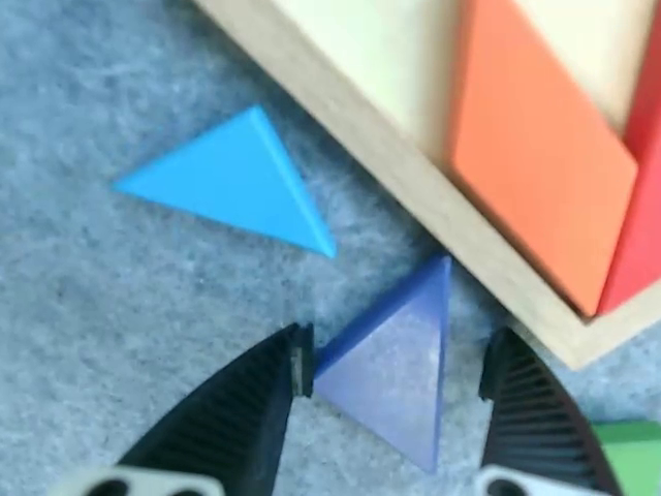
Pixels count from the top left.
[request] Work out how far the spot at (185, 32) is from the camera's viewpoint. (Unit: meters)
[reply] It's roughly 0.087 m from the lens.
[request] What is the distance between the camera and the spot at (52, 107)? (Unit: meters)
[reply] 0.094 m or so.
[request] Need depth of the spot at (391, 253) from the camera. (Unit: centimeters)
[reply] 10.7 cm from the camera.
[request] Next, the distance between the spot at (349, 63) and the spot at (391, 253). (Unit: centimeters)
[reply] 4.2 cm
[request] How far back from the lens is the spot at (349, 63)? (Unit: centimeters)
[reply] 8.8 cm from the camera.
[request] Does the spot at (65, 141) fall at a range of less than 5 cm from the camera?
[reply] Nope.
